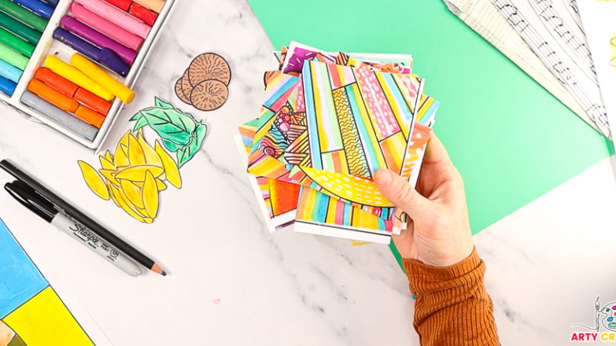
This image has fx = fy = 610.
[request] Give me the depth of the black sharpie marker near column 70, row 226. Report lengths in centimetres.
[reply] Maybe 35.0 centimetres.
